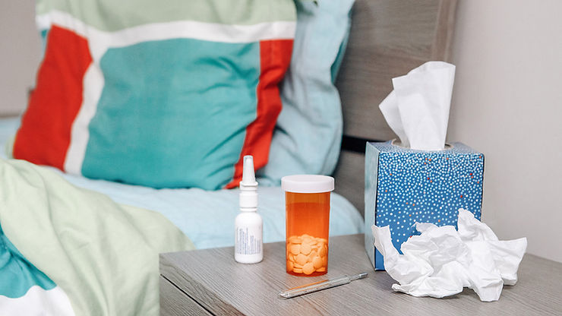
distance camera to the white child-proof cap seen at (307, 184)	0.779 m
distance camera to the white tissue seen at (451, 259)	0.745 m
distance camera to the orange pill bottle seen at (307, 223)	0.804 m
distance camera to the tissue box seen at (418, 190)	0.796 m
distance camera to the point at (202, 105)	1.107 m
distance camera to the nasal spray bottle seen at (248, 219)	0.835 m
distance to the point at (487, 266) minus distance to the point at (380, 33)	-0.355 m
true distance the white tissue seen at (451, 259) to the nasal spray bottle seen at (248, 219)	0.201 m
